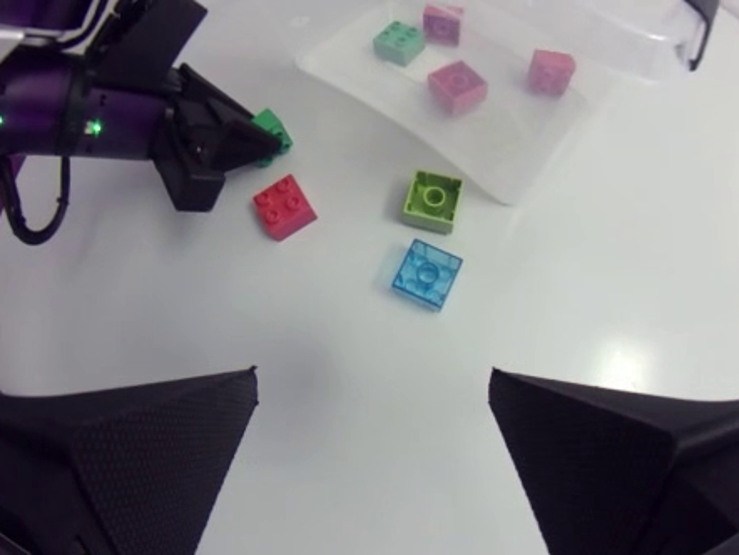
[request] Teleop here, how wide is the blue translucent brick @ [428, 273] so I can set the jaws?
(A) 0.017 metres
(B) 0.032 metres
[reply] (B) 0.032 metres
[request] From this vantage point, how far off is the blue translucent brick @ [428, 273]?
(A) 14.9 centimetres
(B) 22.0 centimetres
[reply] (B) 22.0 centimetres
